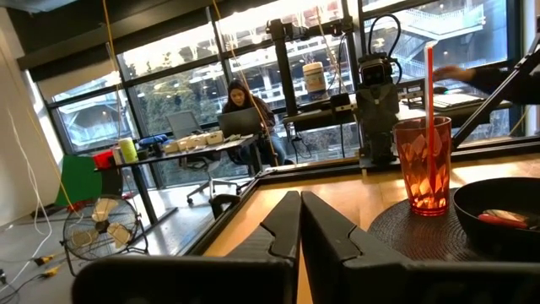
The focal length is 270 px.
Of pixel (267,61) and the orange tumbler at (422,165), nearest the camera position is the orange tumbler at (422,165).
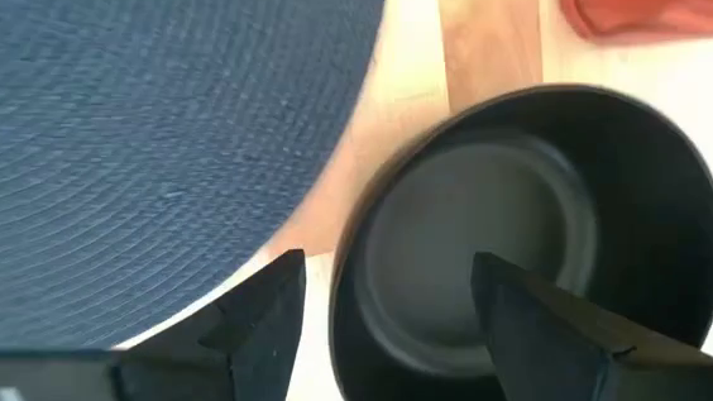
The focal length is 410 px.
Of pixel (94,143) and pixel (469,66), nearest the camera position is pixel (94,143).
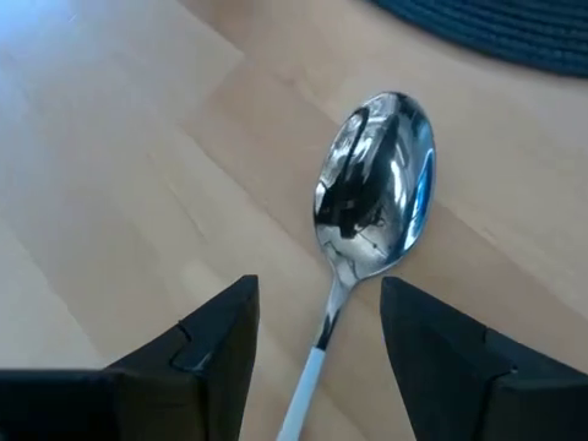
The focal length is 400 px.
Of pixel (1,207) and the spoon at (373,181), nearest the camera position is the spoon at (373,181).
